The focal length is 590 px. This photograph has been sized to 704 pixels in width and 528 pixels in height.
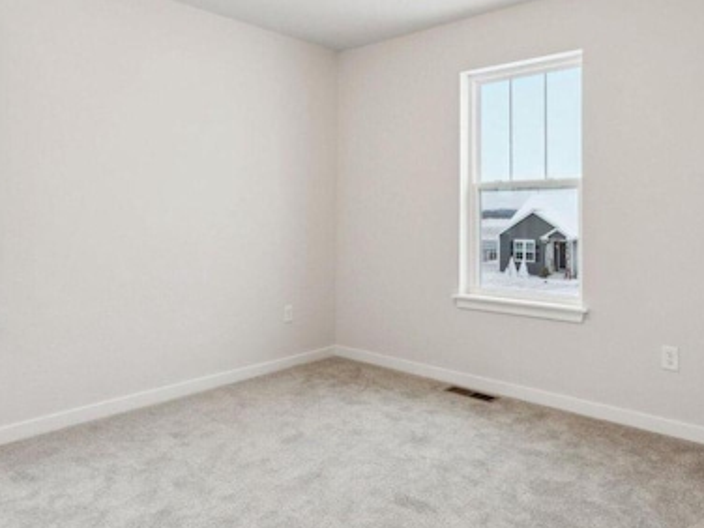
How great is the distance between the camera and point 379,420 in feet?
11.3

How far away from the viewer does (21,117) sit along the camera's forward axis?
2989mm

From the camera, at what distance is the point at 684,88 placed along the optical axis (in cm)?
306

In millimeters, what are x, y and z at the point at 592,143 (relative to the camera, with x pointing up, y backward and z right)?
(706, -3433, 1390)

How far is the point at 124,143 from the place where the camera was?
11.2ft

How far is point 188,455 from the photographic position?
9.54ft

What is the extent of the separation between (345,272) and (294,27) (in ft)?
6.30

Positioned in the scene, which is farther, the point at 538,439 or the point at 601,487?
the point at 538,439

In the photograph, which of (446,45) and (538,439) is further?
(446,45)

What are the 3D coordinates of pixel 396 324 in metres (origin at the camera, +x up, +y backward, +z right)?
(-0.44, -4.50, 0.32)

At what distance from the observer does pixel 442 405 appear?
3.70m

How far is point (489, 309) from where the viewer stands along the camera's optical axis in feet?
13.0

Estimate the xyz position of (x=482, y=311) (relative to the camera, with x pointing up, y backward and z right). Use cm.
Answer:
(-31, -400, 86)

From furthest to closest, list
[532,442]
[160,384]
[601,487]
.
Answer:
[160,384] → [532,442] → [601,487]

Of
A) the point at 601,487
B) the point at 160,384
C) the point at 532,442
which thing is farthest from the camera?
the point at 160,384

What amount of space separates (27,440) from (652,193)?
11.6ft

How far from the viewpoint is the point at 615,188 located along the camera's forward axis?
3364 mm

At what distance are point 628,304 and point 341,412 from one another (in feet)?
5.66

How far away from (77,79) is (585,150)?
115 inches

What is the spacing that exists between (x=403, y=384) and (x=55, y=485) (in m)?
2.23

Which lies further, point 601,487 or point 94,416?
point 94,416

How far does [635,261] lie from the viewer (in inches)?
131

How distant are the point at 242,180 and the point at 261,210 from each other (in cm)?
27
